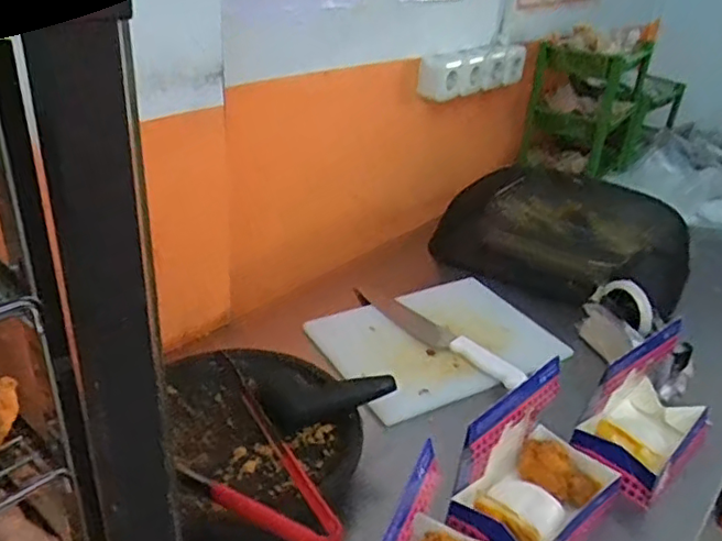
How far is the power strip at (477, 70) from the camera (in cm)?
130.5
